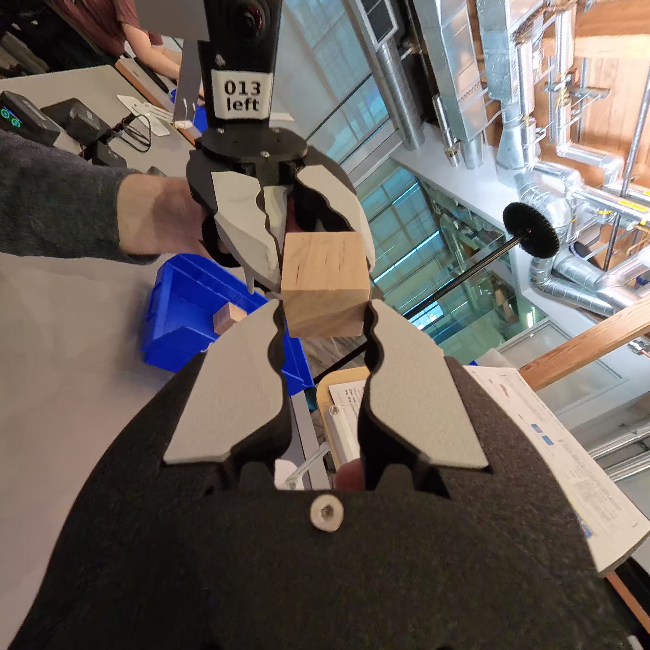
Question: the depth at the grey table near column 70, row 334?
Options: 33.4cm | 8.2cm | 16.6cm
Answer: 33.4cm

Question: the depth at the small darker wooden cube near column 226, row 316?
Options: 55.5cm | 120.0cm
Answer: 55.5cm

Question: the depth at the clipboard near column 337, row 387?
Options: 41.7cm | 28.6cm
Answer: 41.7cm

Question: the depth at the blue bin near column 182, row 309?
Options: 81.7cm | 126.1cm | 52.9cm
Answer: 52.9cm

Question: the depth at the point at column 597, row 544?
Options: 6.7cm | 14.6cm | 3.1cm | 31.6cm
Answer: 31.6cm

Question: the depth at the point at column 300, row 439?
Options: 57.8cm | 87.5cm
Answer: 57.8cm

